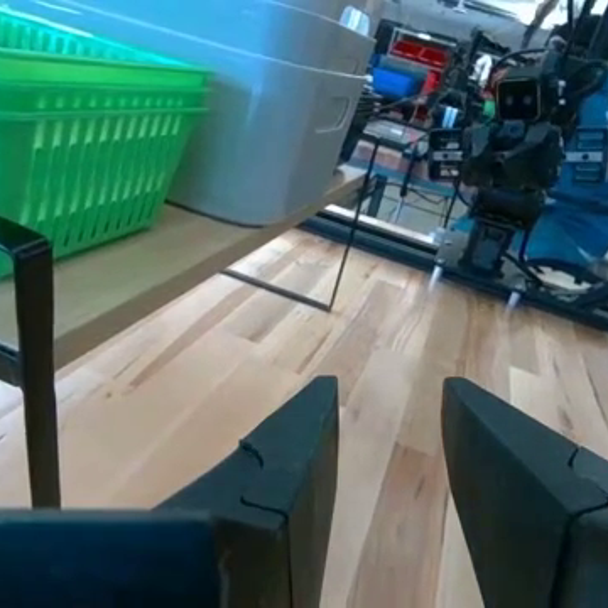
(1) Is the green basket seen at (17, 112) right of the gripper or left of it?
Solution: Left.
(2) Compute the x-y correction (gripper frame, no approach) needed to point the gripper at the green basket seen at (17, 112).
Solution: 3.8 in to the left, 2.2 in up.
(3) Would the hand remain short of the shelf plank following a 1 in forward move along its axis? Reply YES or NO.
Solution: YES.
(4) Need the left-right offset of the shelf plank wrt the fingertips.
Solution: 3.7 in to the left.
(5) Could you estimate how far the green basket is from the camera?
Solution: 5.6 in.
